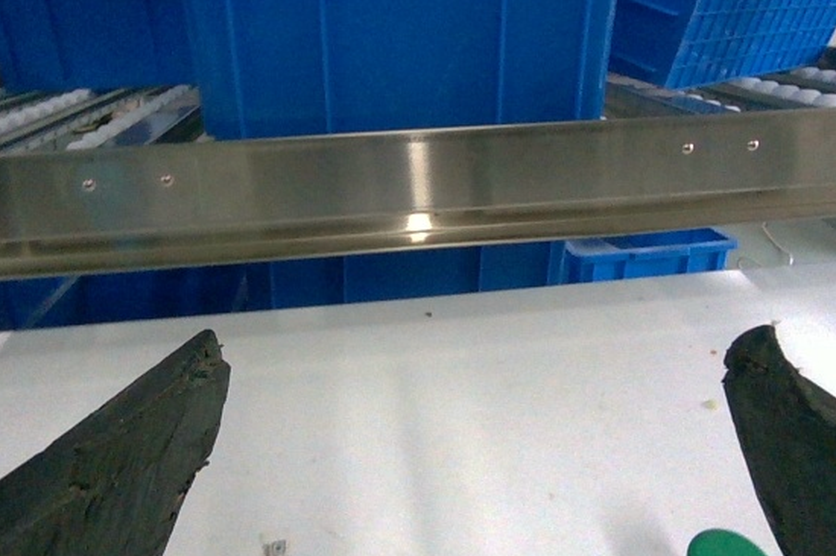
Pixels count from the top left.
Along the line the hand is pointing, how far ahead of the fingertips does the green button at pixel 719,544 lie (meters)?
0.086 meters
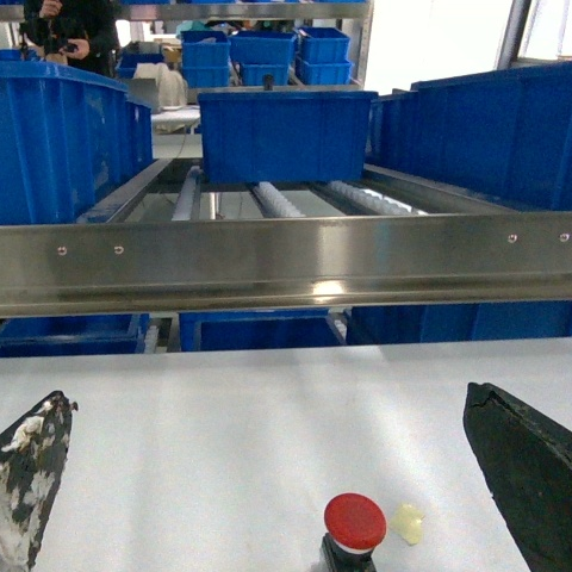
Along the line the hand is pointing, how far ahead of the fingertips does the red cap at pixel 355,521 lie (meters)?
0.111 meters
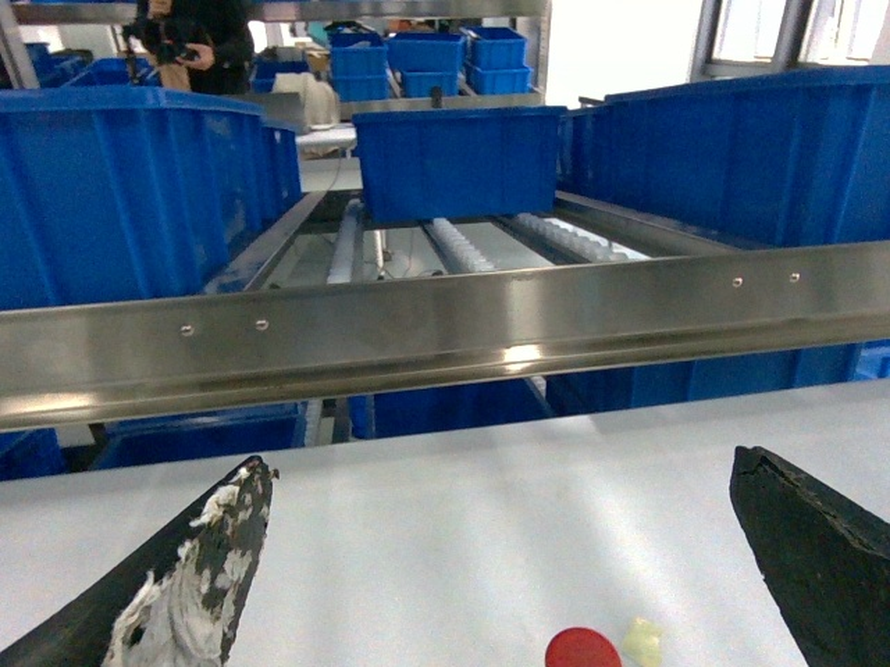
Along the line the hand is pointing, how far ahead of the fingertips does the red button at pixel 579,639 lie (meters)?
0.093 meters
